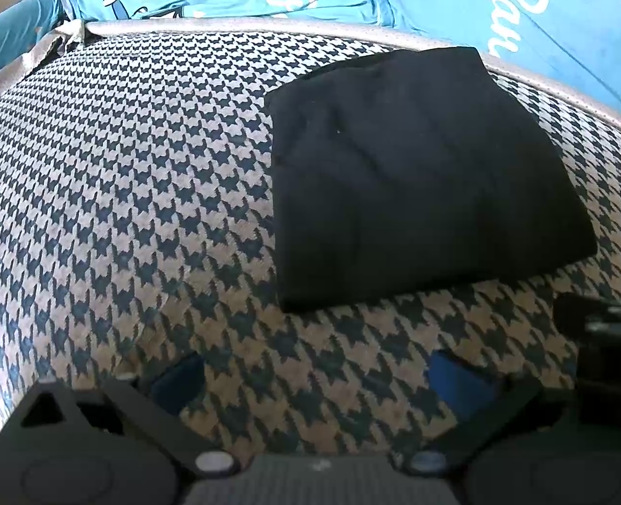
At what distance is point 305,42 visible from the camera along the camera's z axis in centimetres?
37.8

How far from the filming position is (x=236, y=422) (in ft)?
0.474

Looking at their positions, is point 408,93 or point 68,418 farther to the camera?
point 408,93

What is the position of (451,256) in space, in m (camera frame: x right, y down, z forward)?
(0.074, 0.002, 0.180)

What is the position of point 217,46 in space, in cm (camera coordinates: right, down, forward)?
(-12.0, -26.5, 39.9)

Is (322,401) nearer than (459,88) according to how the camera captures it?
Yes

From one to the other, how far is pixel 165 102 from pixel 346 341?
301mm

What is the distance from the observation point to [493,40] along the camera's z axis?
1.098 feet

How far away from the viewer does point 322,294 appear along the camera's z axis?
0.178 m

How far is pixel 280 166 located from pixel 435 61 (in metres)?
0.156

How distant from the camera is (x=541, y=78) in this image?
1.052ft

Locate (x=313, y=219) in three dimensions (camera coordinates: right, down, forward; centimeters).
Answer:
(0.2, -1.8, 20.2)

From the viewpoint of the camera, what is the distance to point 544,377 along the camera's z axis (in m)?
0.147

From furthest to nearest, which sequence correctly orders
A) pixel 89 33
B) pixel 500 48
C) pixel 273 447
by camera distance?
pixel 89 33 > pixel 500 48 > pixel 273 447

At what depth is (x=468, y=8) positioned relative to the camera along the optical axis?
1.066ft

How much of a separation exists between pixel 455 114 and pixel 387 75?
0.071m

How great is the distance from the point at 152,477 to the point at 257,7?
1.786ft

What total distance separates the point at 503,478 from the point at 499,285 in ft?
0.513

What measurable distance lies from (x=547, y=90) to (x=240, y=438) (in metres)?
0.433

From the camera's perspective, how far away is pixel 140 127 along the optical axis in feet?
0.996

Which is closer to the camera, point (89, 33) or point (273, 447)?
point (273, 447)

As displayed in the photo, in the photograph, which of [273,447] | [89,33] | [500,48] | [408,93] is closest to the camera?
[273,447]

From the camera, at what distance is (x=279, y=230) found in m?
0.201
